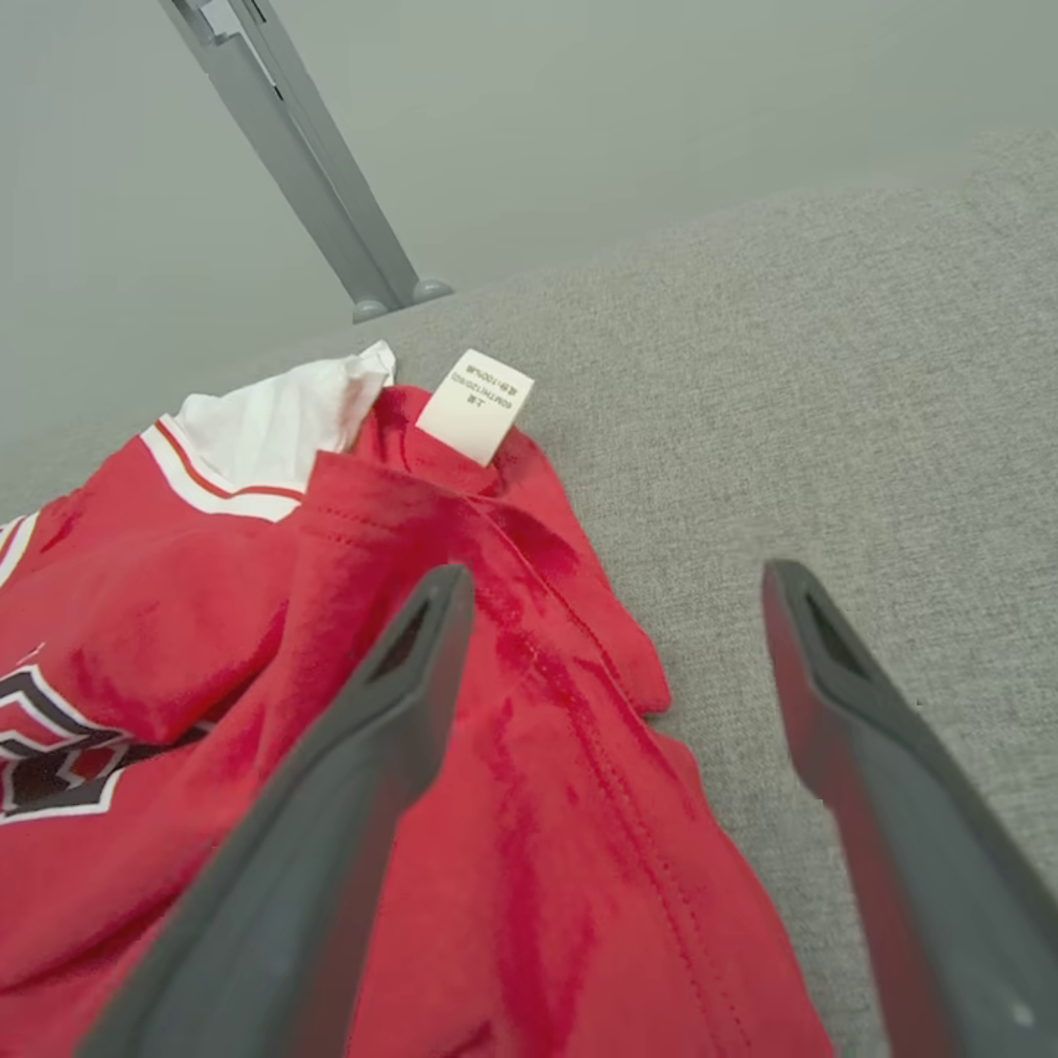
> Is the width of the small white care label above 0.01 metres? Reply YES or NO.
YES
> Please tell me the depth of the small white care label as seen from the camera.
0.228 metres
